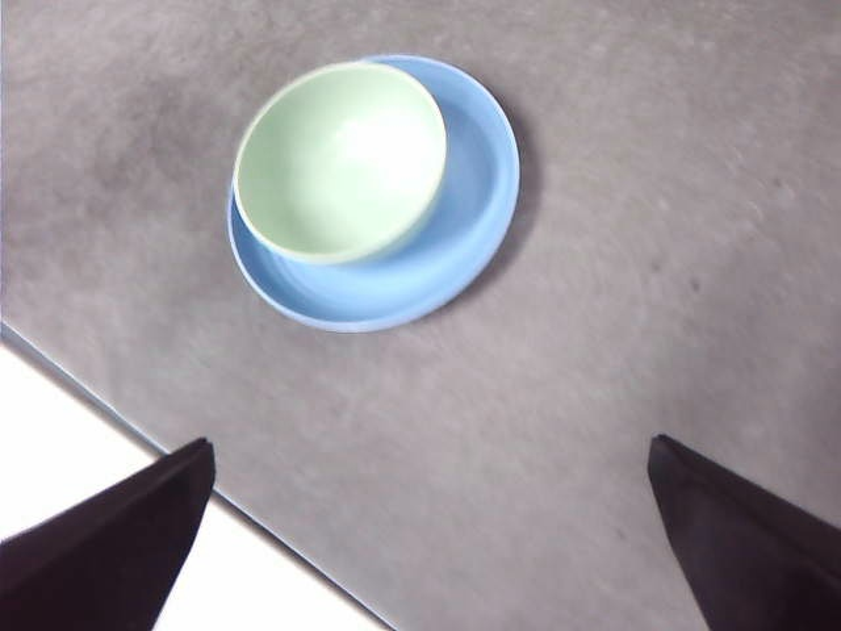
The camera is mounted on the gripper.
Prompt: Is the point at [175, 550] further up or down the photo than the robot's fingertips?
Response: Down

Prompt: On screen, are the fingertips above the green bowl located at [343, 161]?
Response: No

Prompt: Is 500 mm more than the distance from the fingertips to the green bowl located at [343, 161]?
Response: Yes

